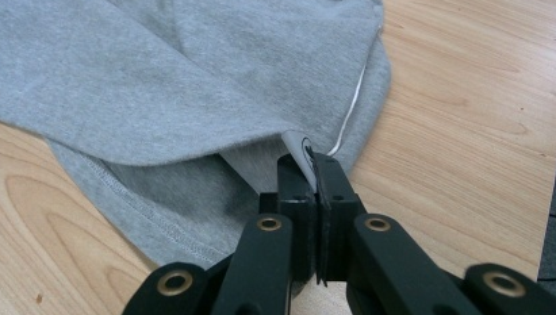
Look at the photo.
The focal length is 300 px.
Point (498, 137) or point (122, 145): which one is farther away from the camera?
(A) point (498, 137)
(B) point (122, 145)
A
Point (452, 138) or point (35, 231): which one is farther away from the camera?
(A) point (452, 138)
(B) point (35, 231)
A
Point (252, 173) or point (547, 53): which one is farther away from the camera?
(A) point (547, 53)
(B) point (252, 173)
A
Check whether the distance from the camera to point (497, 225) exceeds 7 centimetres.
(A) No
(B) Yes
B
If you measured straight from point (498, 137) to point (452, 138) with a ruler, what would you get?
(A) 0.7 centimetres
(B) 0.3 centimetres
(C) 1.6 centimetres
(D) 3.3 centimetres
D
